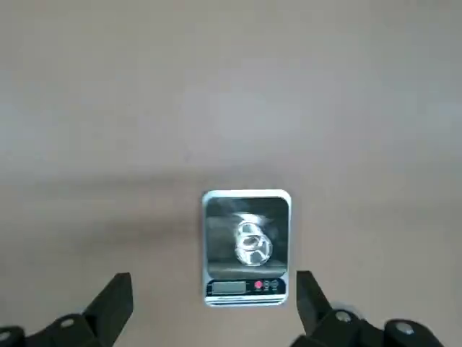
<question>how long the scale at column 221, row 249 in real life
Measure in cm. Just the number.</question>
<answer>20.7</answer>
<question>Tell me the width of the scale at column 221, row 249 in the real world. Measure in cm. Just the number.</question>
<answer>14.4</answer>
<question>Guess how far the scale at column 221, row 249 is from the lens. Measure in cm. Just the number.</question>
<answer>47.2</answer>
